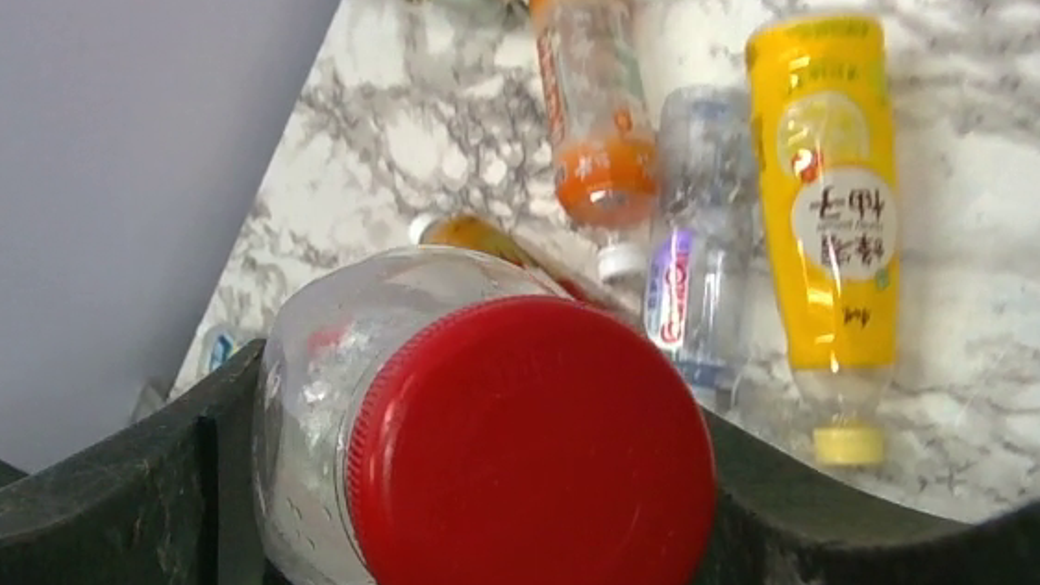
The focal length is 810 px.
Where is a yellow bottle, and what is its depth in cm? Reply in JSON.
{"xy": [815, 54], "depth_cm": 38.4}
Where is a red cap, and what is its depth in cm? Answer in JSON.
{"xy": [526, 461], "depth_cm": 7.5}
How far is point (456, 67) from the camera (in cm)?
65.6
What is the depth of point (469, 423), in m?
0.074
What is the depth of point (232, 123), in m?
0.811
